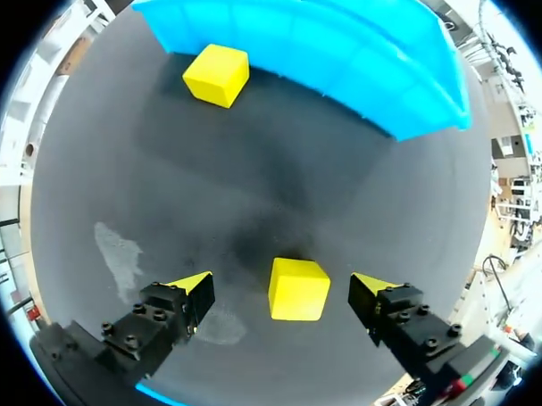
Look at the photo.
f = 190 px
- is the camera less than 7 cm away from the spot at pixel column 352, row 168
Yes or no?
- No
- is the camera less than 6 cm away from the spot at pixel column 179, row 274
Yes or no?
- No
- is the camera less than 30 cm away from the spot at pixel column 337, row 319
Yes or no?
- Yes
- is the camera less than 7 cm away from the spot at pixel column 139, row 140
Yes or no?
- No
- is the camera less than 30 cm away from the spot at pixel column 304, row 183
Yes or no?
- Yes
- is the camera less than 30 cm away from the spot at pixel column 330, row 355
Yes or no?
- Yes
